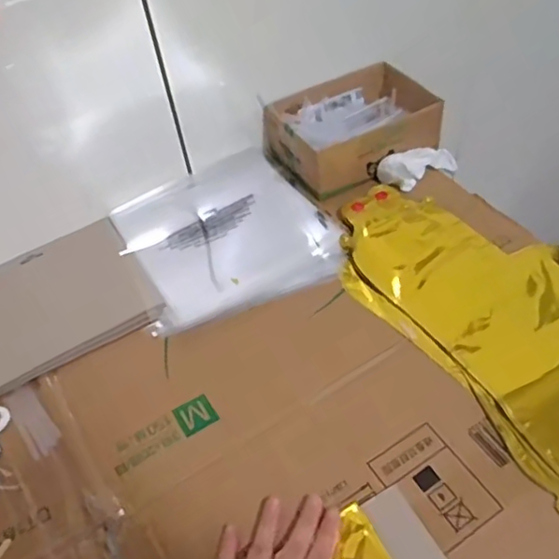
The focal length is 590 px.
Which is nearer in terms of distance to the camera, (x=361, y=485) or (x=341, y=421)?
(x=361, y=485)

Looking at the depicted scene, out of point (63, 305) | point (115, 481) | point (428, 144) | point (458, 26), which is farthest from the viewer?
point (458, 26)

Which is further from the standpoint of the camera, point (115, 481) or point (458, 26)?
point (458, 26)

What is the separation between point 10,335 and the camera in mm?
609

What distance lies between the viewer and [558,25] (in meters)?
1.187

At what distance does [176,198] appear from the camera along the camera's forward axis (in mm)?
733

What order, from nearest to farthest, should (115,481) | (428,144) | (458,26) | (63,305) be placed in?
1. (115,481)
2. (63,305)
3. (428,144)
4. (458,26)

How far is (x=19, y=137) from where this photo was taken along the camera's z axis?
0.644 meters

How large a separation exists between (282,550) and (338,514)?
0.052 m

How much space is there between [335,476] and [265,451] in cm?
6.5

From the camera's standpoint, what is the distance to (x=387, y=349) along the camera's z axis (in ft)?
1.840

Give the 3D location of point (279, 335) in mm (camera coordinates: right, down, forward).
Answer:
(1, 55, 581)

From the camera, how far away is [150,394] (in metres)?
0.548

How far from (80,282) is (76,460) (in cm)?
21.0

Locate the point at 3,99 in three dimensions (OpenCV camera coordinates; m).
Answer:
(-0.289, -0.188, 0.623)

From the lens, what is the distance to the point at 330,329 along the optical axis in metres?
0.584

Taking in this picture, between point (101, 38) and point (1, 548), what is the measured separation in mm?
512

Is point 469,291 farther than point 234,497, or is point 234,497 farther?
point 469,291

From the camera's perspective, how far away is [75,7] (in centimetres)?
62.5

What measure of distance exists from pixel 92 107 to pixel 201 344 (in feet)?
0.994

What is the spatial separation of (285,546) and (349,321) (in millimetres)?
229

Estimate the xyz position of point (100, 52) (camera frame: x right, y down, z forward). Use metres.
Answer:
(-0.197, -0.250, 0.656)

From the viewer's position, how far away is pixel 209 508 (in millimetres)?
476
